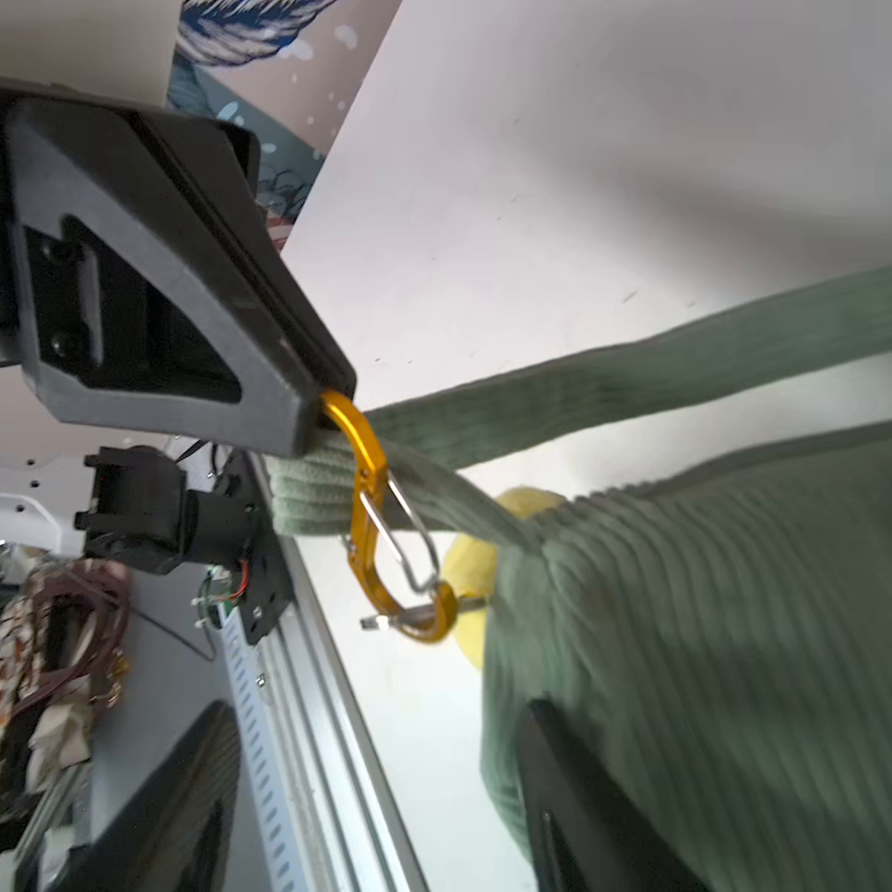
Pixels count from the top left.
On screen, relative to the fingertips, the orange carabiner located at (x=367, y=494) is higher.
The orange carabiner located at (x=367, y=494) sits 0.041 meters from the gripper's fingertips.
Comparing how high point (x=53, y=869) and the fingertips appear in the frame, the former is lower.
